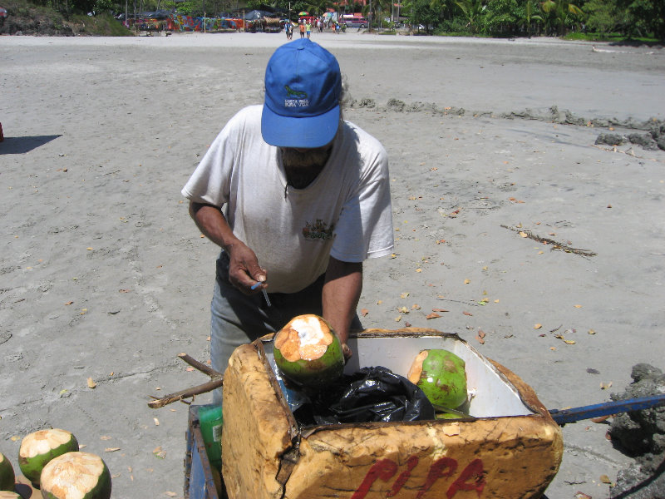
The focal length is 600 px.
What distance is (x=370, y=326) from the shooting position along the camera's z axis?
14.2 feet

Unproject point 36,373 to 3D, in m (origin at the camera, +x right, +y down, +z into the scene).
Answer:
(-1.86, 0.78, 3.76)

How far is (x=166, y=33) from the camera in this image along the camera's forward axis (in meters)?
41.2

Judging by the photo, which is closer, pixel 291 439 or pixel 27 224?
pixel 291 439

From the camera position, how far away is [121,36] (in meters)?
37.2

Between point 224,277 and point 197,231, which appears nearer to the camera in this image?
point 224,277

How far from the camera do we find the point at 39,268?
17.0 ft

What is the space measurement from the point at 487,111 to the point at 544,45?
23451mm

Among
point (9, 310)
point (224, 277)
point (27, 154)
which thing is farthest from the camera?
point (27, 154)

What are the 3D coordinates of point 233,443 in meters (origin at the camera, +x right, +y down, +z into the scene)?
(-0.30, 0.58, 1.80)

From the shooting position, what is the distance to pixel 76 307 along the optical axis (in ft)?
15.1

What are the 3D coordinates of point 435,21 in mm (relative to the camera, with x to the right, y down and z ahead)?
(8271, -18384, 48250)

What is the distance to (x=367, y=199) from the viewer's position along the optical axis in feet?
7.06

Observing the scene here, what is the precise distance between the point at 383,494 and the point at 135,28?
46873 millimetres

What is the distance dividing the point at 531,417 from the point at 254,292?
0.97 meters

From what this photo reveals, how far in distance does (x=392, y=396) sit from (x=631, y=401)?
0.88 metres

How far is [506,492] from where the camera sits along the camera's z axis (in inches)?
65.8

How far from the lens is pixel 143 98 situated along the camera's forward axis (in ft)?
42.1

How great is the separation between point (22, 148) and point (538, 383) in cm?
827

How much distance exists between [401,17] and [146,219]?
67.0 m

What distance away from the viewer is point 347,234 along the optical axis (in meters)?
2.14

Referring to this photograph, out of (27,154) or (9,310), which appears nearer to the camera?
(9,310)

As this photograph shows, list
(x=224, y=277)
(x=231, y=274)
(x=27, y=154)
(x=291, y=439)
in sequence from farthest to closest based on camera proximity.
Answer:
(x=27, y=154)
(x=224, y=277)
(x=231, y=274)
(x=291, y=439)
